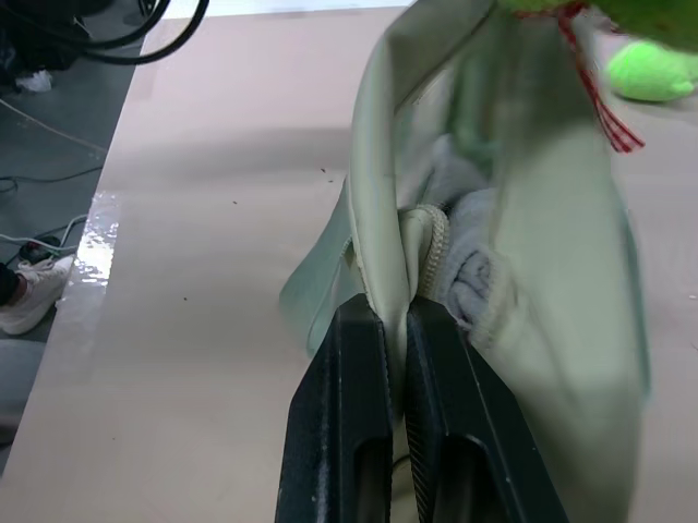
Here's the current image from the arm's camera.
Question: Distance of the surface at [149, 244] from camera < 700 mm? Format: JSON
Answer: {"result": true}

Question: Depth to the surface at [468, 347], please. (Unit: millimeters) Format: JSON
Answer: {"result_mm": 73}

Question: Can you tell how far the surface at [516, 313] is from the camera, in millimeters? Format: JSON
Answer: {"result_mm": 103}

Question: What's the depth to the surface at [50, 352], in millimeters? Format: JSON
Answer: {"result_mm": 255}

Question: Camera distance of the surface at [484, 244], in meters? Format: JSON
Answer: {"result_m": 0.119}

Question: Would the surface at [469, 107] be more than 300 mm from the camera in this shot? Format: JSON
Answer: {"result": false}

